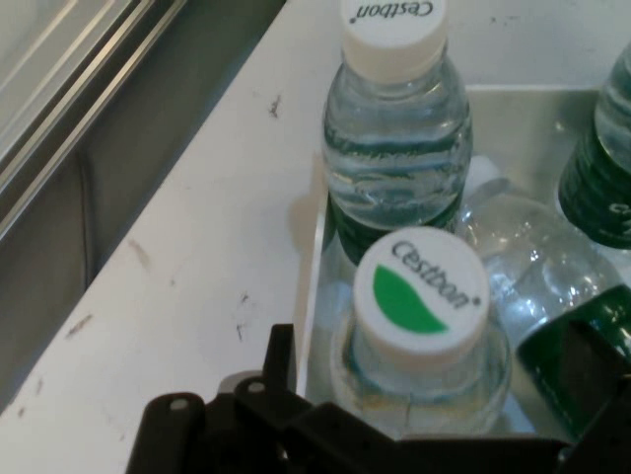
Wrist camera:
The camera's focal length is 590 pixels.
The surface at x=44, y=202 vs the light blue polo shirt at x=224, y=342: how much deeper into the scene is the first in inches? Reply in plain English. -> I can't see the light blue polo shirt here.
